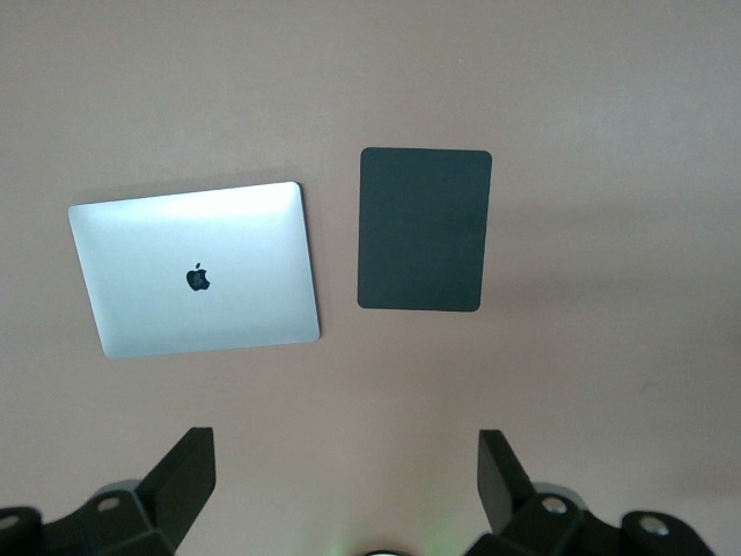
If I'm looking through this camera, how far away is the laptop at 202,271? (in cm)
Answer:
59.2 cm.
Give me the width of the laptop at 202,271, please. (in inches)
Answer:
8.4 in.
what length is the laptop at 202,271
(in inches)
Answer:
12.1 in.
